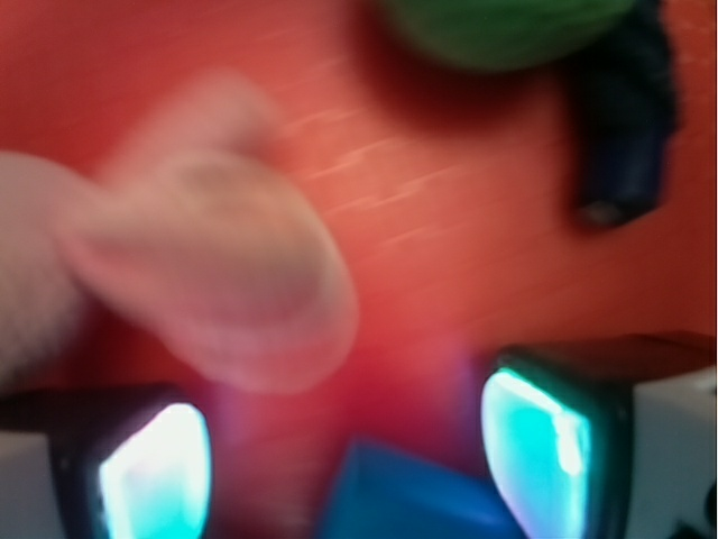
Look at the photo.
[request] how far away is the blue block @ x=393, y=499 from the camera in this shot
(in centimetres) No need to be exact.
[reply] Approx. 7 centimetres.
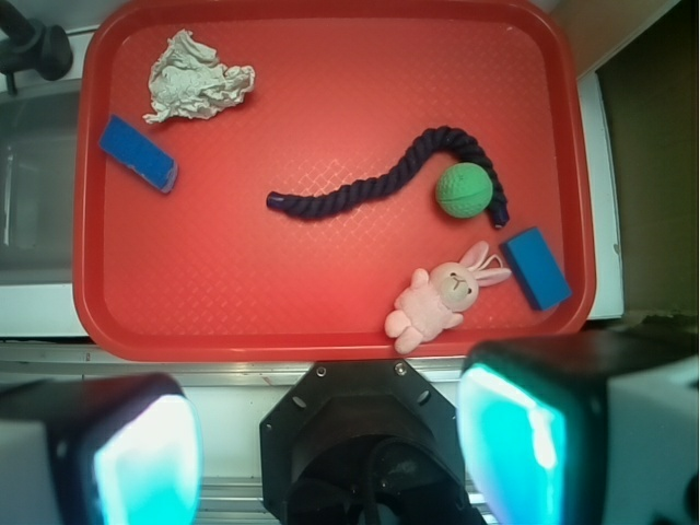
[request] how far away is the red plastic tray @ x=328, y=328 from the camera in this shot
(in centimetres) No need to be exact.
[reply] Approx. 29 centimetres.
